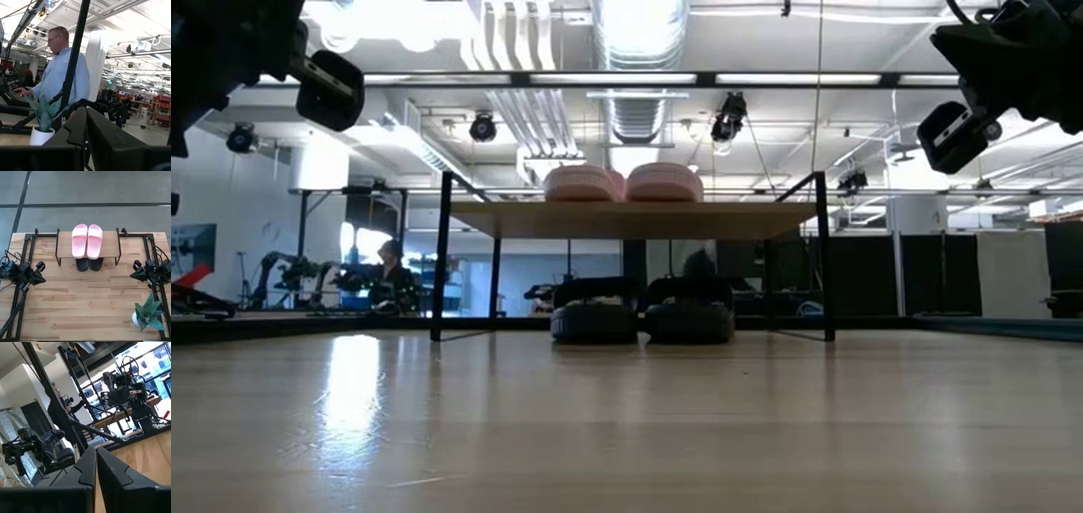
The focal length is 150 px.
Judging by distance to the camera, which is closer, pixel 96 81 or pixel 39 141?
pixel 39 141

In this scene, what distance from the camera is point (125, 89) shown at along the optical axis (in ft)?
16.632

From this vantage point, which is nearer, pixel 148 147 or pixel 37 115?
pixel 148 147

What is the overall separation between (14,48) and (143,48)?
3.734 m

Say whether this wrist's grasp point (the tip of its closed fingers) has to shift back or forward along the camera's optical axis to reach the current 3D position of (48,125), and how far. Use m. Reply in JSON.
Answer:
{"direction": "forward", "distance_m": 0.539}

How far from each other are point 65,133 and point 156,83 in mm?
5276

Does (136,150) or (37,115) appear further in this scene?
(37,115)

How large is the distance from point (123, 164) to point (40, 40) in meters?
4.936

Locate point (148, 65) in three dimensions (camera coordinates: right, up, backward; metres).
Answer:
(1.908, 0.616, -4.878)

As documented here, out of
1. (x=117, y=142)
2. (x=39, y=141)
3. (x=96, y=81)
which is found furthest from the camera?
(x=96, y=81)

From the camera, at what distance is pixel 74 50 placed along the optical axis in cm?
68.9

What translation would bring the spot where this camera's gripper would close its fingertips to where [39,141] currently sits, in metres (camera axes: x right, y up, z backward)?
(-0.167, -0.182, -0.431)

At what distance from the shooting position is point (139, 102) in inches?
181.48

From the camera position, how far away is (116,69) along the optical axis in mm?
5085

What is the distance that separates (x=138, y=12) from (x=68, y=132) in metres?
3.781

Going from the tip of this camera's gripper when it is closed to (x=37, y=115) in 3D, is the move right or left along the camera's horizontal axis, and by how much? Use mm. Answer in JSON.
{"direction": "left", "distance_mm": 207}

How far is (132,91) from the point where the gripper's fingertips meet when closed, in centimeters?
510.4

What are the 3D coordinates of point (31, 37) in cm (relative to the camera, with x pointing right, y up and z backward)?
(-166.5, 147.2, -457.1)

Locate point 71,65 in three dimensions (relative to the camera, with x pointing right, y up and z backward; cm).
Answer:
(-6.9, 9.1, -71.4)

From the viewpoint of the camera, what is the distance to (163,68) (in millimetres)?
4780

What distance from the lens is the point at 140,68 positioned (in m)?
4.915

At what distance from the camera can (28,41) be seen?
4.591 m

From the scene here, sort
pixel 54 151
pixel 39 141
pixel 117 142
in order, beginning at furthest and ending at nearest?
pixel 39 141
pixel 117 142
pixel 54 151

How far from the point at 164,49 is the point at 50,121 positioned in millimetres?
4488

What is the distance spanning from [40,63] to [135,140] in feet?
15.623

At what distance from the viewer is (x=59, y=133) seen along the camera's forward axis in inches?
2.63

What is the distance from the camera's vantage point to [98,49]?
377.6 cm
